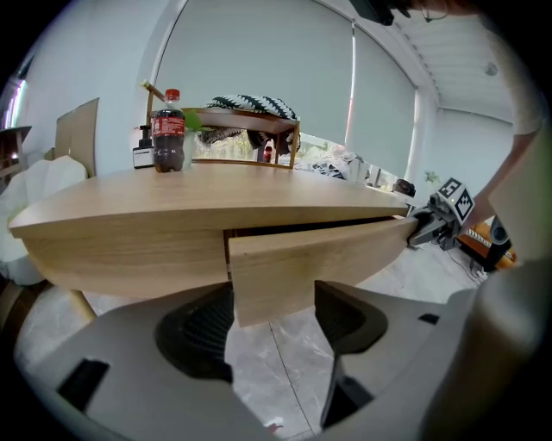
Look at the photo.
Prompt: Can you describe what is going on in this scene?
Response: A gripper is positioned in front of a light wooden table whose drawer is partly open, with another gripper-like device at the drawer's right end. A few items stand on the tabletop, and behind it are a wooden chair and large windows covered with pale blinds. A person's arm is visible on the right side.

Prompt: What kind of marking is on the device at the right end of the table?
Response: Black-and-white square marker patterns

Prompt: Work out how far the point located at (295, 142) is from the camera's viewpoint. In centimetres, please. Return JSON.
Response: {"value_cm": 58.6}

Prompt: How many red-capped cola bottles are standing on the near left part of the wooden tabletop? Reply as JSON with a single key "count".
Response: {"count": 1}

